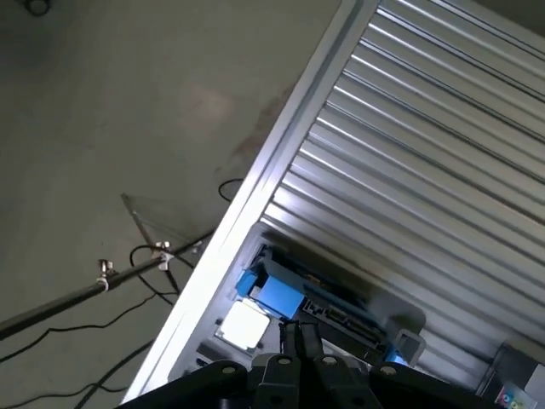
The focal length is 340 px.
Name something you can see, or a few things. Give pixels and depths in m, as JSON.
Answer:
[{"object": "disk", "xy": [328, 308], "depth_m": 0.222}]

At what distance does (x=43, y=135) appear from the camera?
4.122 ft

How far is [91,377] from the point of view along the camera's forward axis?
1243mm

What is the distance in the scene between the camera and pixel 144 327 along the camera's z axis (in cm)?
123.1

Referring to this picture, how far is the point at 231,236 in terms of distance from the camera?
377 millimetres

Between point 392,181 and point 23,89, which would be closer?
point 392,181

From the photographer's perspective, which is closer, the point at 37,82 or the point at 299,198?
the point at 299,198

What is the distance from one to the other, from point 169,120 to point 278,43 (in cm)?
48.7

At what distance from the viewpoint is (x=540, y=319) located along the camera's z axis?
0.365m

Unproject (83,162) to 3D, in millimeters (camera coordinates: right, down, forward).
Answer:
(-709, -173, 1249)

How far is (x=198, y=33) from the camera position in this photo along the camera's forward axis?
4.049ft

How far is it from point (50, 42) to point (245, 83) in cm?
76.8

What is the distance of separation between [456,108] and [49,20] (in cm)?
150.6

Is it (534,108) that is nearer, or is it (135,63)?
(534,108)

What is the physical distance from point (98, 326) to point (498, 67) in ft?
4.549

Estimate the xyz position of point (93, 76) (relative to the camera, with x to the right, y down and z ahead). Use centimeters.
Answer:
(-67.3, -49.8, 125.0)

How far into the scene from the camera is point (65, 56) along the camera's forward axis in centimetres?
125.6

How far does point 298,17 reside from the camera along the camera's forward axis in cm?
121.0
